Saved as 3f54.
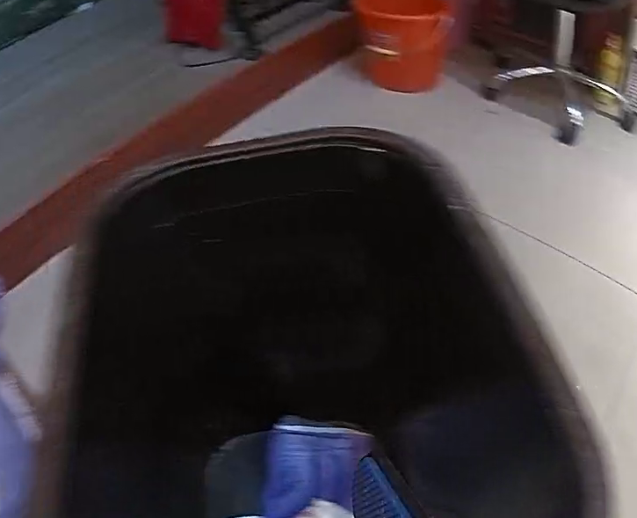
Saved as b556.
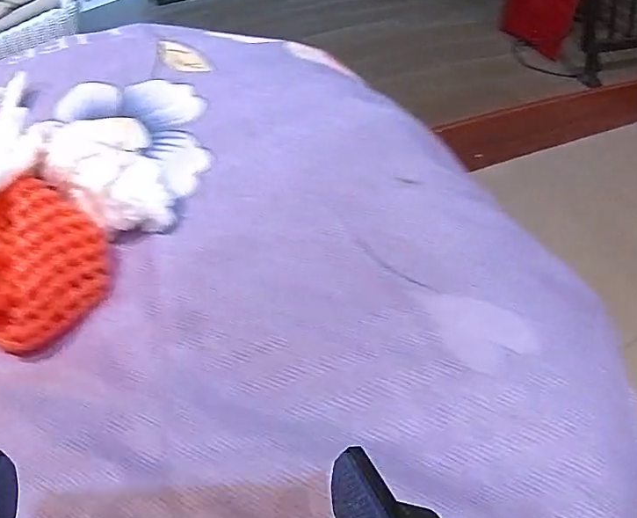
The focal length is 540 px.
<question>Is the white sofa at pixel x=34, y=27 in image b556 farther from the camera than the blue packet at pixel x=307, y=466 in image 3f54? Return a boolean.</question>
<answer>True</answer>
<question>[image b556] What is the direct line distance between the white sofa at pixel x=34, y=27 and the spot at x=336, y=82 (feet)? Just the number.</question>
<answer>3.7</answer>
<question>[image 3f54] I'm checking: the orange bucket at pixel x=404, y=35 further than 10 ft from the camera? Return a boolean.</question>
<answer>False</answer>
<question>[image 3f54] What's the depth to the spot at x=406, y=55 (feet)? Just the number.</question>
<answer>5.0</answer>
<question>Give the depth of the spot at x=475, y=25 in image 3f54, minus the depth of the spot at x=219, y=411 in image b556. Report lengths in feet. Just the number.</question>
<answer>5.5</answer>
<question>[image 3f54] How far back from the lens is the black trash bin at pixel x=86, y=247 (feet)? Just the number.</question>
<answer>0.9</answer>
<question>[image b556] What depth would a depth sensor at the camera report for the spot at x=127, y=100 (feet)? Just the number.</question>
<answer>1.1</answer>
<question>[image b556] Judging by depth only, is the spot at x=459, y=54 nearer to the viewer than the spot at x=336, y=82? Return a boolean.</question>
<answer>False</answer>
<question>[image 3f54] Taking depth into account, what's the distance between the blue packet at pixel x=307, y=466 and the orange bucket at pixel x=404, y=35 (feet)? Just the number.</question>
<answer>4.4</answer>
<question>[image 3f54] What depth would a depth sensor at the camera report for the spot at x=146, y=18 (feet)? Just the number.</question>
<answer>6.4</answer>
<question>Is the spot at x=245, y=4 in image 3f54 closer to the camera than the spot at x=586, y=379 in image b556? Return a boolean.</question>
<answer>False</answer>
